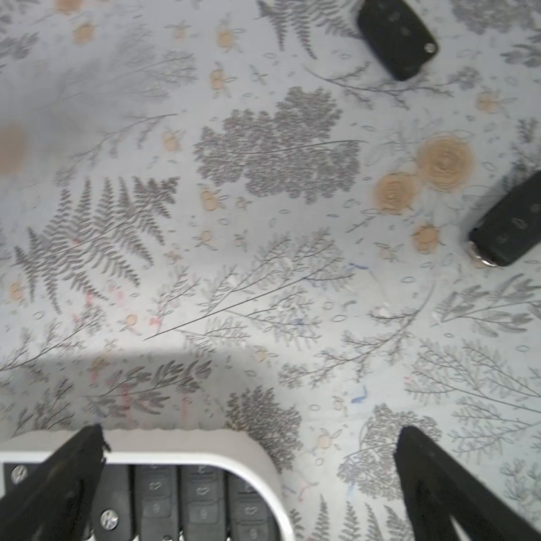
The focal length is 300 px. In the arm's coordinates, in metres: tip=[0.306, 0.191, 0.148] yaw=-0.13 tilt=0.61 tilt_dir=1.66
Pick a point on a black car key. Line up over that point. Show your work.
Black car key: pixel (537, 204)
Going straight down, the gripper lands at: (277, 368)
Offset right in the image ~ 0.172 m
Offset up in the image ~ 0.106 m
Image right, in the arm's axes = (cos(yaw), sin(yaw)) = (cos(-0.13), sin(-0.13)) = (0.992, -0.130)
Image up, in the arm's axes = (-sin(yaw), cos(yaw)) = (0.130, 0.992)
Move = offset right * image right + offset up * image up = 0.172 * (0.992, -0.130) + 0.106 * (0.130, 0.992) = (0.184, 0.083) m
New position = tip + move = (0.306, 0.191) + (0.184, 0.083) = (0.490, 0.274) m
Distance to move = sqrt(0.184**2 + 0.083**2) = 0.202 m
Lined up before moving (within 0.02 m)? 0.202 >= 0.02, so no
